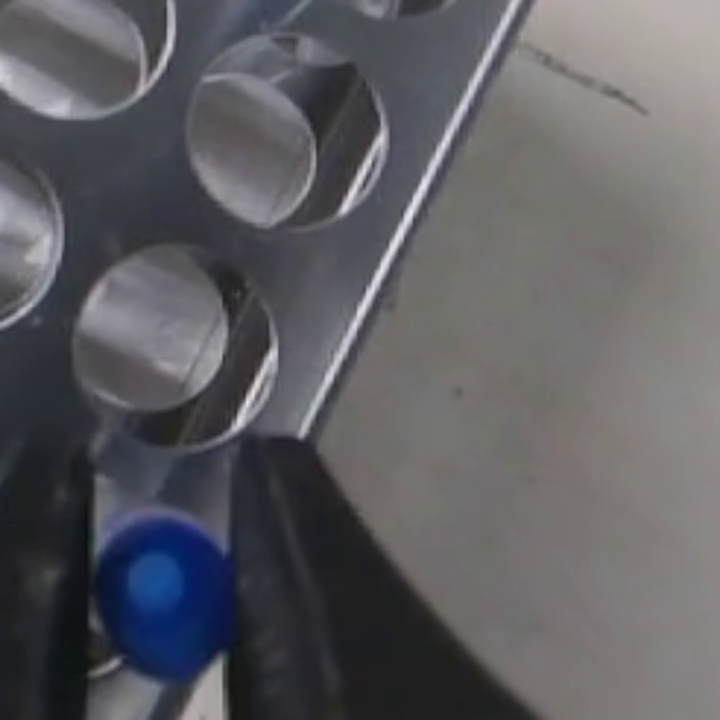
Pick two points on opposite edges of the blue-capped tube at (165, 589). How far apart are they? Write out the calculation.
True size ≈ 1.2 cm
Opposite edges: (165, 513), (165, 680)
Size in pixels = 680 - 513 = 167 px
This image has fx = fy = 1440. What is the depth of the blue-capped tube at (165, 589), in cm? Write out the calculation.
Depth = focal length × true size / size in pixels = 1440 × 1.2 / 167 = 10.3 cm
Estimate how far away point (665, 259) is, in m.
0.247
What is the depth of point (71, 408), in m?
0.151
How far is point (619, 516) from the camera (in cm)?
24.2
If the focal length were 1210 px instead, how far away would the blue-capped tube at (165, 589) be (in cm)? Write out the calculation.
Depth = focal length × true size / size in pixels = 1210 × 1.2 / 167 = 8.7 cm
